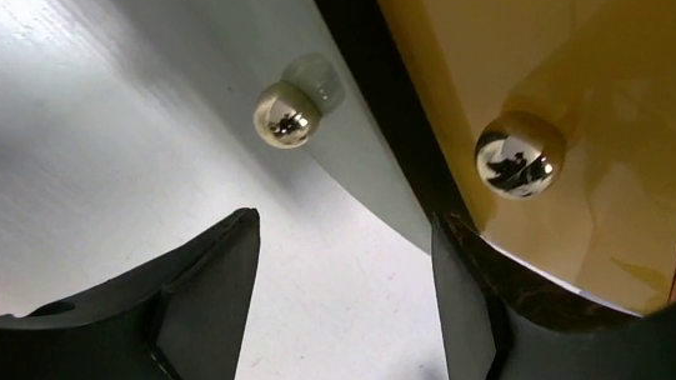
Tell me if the brass knob at pixel [519, 148] would slide into a 5 centimeters opening without touching the sides. Reply YES or NO.
YES.
Need depth of the brass knob at pixel [519, 148] from the camera. In centimeters, please. Tell me briefly.
It's 12.1 centimeters away.
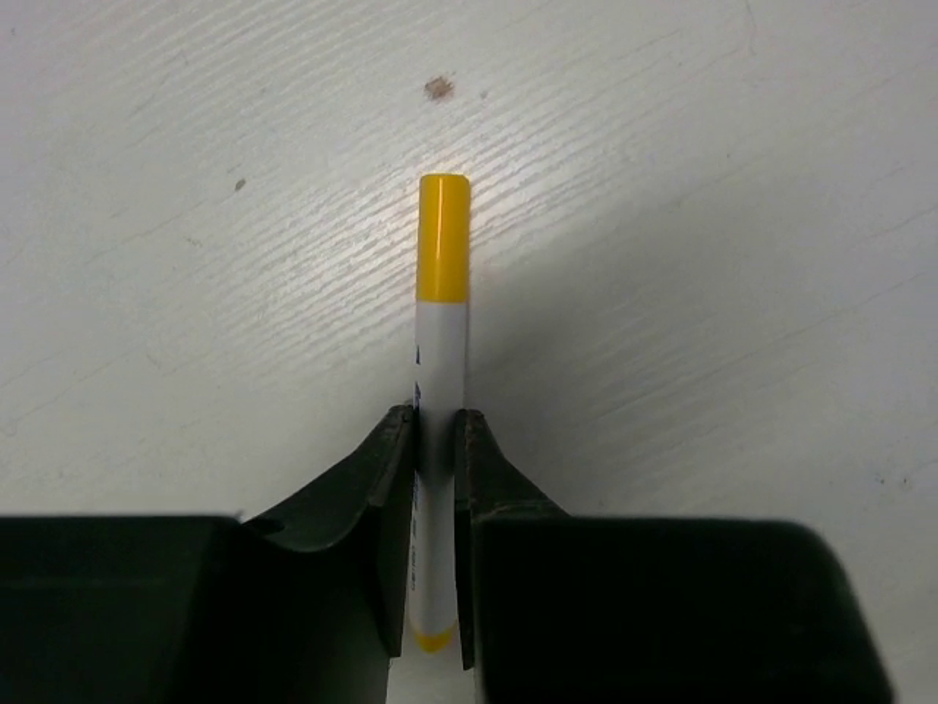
Need depth of the yellow cap at pixel [444, 191] from the camera. In centimeters, please. Tell me briefly.
It's 13.8 centimeters away.
